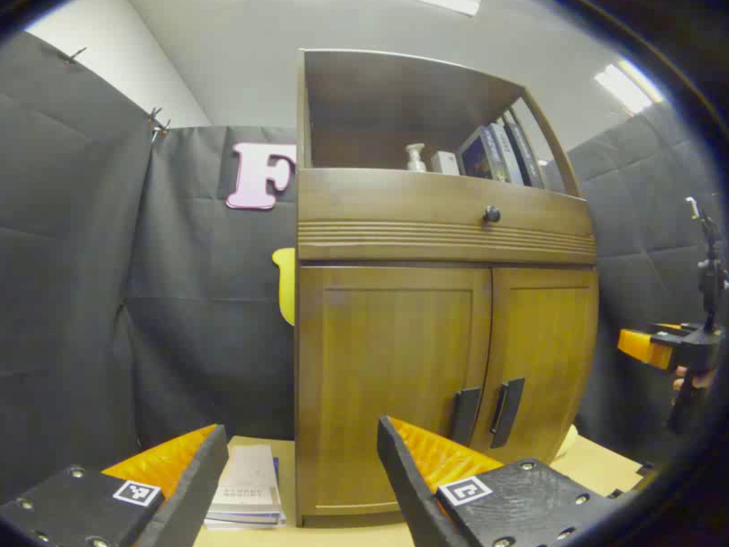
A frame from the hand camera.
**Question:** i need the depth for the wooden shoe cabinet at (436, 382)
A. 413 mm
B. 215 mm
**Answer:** A

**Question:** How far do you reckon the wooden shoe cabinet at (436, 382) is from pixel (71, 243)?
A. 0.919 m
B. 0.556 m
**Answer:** A

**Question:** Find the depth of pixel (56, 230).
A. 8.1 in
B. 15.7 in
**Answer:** B

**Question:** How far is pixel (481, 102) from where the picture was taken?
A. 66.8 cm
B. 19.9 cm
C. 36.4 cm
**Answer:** A

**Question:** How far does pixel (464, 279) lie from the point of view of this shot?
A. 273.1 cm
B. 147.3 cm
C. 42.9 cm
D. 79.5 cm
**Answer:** C

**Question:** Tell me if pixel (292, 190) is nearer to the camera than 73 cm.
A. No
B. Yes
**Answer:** A

